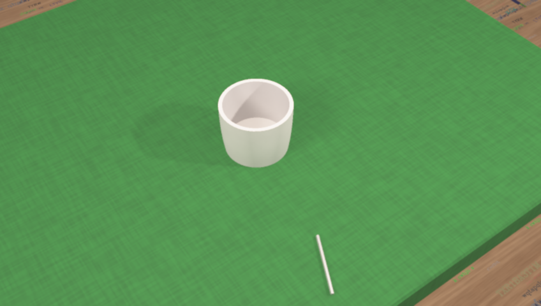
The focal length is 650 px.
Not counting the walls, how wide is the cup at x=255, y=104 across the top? 5.9 centimetres
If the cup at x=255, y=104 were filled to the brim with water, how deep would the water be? 4.4 centimetres
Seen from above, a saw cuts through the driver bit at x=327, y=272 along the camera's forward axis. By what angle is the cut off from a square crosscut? 81 degrees
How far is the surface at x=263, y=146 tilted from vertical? 3 degrees
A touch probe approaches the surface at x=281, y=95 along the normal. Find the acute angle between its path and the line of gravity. 89 degrees
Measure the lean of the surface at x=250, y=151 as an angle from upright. 4 degrees
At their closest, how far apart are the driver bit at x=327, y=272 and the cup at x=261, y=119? 8.5 centimetres
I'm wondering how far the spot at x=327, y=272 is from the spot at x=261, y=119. 17.3 centimetres
